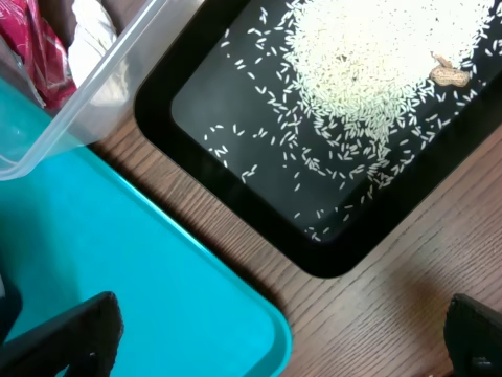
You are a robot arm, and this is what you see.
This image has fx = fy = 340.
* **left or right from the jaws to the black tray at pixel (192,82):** left
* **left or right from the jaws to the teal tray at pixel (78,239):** left
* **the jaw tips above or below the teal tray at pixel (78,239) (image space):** below
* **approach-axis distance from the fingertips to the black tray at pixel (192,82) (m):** 0.18
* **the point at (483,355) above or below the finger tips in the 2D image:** below
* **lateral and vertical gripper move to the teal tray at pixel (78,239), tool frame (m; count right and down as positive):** [-0.17, 0.08]
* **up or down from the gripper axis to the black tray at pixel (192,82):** up
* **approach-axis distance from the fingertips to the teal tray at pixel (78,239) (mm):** 161
